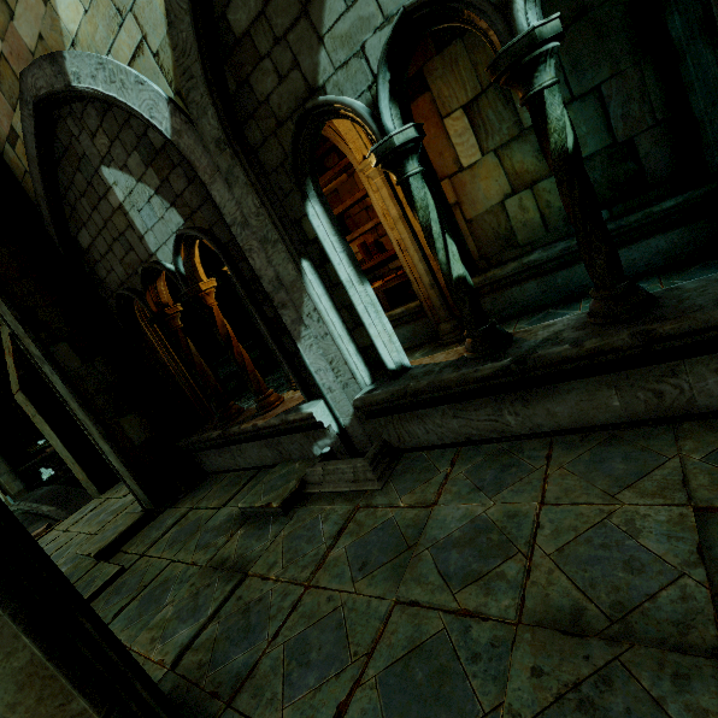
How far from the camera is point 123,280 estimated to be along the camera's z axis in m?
5.55

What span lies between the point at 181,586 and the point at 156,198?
417 centimetres

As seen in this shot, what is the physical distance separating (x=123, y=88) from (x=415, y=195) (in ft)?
10.5

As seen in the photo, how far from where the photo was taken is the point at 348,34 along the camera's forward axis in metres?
2.70

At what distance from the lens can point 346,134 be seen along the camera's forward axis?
225 inches

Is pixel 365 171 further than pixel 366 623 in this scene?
Yes

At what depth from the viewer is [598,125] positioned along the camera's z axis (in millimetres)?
5027

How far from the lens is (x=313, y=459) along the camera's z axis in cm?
461

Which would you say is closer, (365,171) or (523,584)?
(523,584)

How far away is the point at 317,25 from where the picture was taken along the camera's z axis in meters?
2.77

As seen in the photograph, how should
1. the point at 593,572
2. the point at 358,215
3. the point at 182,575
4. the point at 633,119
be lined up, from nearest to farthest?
the point at 593,572 → the point at 182,575 → the point at 633,119 → the point at 358,215

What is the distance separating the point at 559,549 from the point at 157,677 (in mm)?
2966

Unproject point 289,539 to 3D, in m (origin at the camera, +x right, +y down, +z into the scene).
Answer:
(-0.64, 1.66, 3.58)

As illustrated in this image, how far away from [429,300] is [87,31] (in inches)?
210

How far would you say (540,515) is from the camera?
8.12 feet

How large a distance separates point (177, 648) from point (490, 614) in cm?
245

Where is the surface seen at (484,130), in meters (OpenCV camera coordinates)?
(1.87, -3.39, 5.67)

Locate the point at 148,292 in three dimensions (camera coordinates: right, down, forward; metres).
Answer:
(-2.86, -0.91, 5.26)

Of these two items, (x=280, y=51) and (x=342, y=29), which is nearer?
(x=342, y=29)

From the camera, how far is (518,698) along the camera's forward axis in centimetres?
165

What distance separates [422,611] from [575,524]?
1041 mm

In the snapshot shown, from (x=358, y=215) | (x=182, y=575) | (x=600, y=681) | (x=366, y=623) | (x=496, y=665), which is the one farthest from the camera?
(x=358, y=215)

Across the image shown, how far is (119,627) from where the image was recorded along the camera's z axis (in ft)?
12.3
